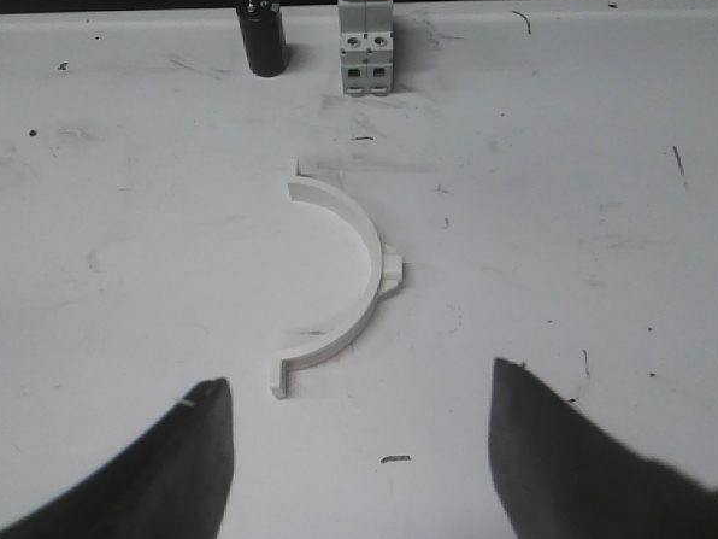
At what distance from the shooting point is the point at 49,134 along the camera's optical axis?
16.43 inches

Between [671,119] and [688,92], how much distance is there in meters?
0.031

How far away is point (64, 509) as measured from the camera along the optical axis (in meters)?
0.073

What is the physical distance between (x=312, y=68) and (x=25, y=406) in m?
0.292

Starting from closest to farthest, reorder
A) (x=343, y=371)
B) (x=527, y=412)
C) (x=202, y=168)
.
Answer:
(x=527, y=412) < (x=343, y=371) < (x=202, y=168)

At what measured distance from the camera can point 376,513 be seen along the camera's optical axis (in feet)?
0.988

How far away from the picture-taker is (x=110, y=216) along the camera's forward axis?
0.385m

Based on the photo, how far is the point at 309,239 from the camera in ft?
1.232

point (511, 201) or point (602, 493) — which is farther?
point (511, 201)

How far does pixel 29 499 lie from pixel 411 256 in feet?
0.803

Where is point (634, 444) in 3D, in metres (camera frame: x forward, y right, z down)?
(0.314, 0.143, 0.091)

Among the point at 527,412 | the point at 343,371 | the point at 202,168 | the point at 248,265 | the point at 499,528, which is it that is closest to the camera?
the point at 527,412

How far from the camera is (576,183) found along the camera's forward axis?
389 mm

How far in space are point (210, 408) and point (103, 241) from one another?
311 millimetres

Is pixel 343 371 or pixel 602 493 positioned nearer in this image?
pixel 602 493

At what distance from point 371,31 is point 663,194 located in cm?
21.7

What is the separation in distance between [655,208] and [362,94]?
0.210 metres

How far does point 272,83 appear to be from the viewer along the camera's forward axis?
0.435 metres

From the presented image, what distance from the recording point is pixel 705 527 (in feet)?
0.214

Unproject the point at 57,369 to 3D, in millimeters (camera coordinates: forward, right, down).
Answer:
(338, -171, 56)

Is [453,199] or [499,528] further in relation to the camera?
[453,199]

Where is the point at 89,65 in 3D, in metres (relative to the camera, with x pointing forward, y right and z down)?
(0.447, -0.203, -0.154)

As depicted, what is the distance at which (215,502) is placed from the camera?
103 mm
